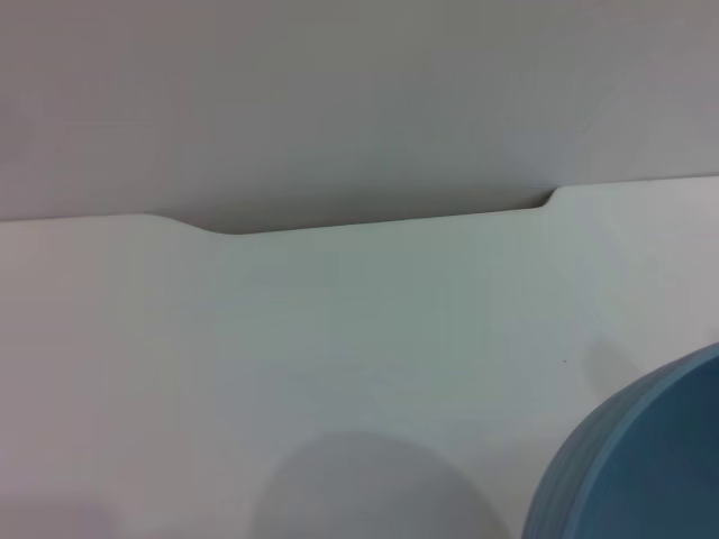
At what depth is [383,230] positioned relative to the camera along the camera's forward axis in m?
0.51

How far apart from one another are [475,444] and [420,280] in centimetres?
12.7

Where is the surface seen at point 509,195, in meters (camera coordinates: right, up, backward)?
(0.141, 0.069, -0.616)

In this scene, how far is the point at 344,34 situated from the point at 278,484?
26.3 centimetres

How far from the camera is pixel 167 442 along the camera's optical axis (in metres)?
0.36

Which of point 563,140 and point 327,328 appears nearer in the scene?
point 327,328

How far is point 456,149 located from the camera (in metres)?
0.54

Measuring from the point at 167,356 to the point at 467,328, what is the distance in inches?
7.72

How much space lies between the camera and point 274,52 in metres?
0.41

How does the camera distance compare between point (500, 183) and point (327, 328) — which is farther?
point (500, 183)

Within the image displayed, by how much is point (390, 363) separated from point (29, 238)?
237 millimetres

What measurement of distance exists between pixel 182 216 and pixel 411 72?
0.628ft

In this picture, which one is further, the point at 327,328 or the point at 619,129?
the point at 619,129

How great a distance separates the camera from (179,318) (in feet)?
1.36

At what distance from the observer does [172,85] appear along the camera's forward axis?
40.9 cm

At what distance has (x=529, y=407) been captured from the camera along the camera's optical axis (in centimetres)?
43.4

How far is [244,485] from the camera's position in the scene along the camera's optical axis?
0.34 metres

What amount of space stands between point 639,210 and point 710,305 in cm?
11.8

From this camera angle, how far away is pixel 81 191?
1.473 feet

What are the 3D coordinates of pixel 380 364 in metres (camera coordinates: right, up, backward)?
(0.017, -0.055, -0.412)

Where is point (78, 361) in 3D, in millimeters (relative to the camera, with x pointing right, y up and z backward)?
(-152, -49, -382)
